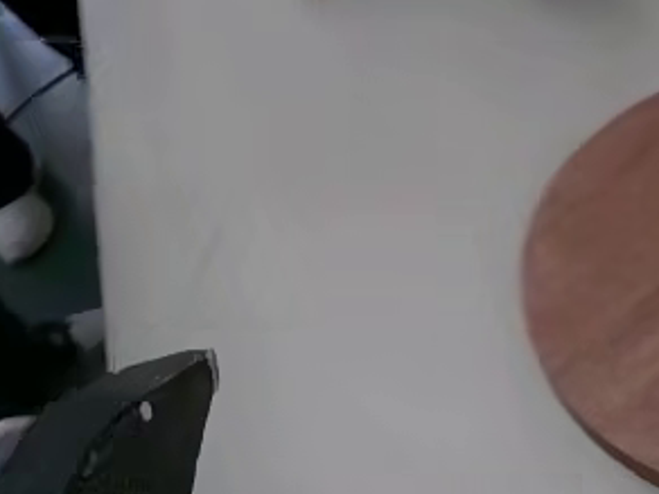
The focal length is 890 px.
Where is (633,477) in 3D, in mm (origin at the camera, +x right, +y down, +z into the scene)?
(78, 59, 220)

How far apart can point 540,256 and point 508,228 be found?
0.023 metres

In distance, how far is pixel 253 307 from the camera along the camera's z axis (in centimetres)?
29.9

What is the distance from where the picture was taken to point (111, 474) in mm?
73

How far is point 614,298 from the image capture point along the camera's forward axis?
0.240m

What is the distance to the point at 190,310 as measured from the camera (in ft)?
1.017

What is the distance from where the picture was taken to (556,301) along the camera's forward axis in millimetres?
247

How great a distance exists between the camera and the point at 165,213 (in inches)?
13.49

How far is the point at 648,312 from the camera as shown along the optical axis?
0.234m

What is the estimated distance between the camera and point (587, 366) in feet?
0.762

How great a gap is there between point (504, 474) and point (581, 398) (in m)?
0.029

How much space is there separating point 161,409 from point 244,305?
216 mm

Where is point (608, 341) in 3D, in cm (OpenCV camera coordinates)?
(7.5, 2.6, 23.4)

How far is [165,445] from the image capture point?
87 mm

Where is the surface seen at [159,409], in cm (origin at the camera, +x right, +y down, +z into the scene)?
(-1.6, 1.5, 8.5)
